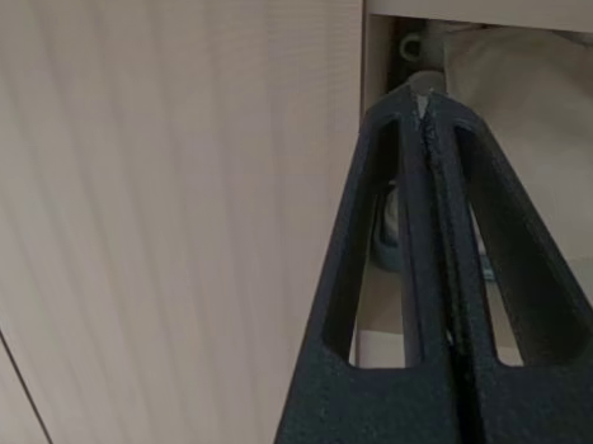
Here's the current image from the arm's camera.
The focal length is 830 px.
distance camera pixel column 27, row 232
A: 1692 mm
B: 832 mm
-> B
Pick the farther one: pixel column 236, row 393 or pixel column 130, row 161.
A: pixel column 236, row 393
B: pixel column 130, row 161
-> A
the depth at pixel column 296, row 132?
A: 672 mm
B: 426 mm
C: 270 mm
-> A
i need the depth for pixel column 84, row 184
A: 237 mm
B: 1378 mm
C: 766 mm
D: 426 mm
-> C
